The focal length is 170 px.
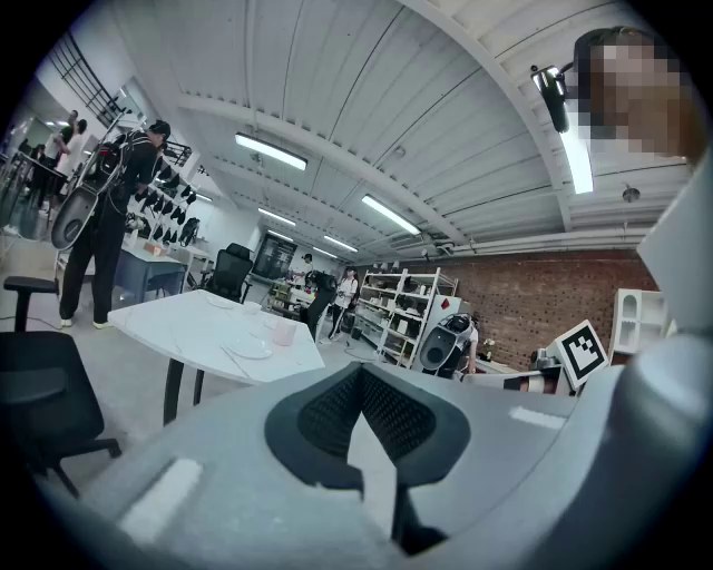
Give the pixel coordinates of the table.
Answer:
(188, 324)

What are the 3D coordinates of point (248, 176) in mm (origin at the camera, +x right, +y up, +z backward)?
(-2596, 2425, -3195)

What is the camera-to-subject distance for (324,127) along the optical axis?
1.753 meters

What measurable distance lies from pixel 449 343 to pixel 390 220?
115.70 inches

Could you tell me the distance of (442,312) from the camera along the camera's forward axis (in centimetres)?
259.3

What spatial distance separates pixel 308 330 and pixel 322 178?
9.996ft

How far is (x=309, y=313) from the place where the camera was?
174.1 cm

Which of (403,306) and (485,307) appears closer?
(485,307)

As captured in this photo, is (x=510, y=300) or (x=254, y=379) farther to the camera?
(x=510, y=300)

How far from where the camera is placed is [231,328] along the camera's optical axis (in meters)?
0.552

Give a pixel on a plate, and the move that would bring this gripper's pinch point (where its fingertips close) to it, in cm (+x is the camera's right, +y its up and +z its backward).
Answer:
(247,347), offset (-37.9, -17.8, -37.0)

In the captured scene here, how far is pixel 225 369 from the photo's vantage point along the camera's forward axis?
326 millimetres

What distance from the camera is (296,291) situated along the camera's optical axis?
2.656 metres

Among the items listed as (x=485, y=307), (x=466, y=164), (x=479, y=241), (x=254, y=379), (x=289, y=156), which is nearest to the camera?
(x=254, y=379)

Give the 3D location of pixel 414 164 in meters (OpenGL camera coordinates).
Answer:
(0.763, 1.571, -1.979)

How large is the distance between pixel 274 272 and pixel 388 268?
357.6 cm

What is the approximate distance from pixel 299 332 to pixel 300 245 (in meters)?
4.891

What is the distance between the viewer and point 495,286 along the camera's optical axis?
240.7 cm

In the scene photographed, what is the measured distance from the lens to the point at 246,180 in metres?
3.576
